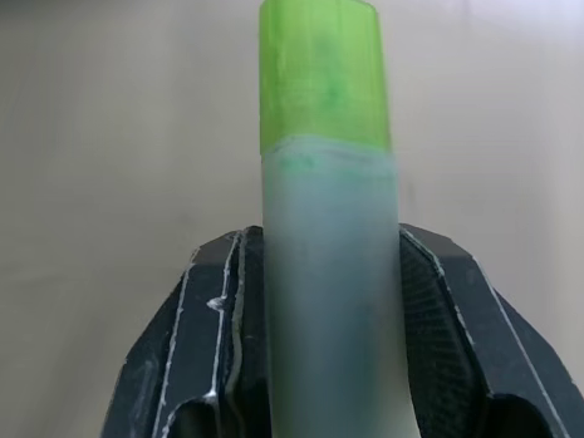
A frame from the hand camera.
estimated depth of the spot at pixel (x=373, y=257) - 8cm
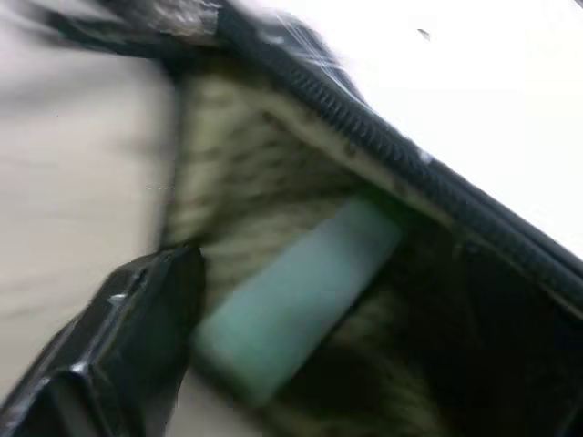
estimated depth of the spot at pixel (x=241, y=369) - 7cm
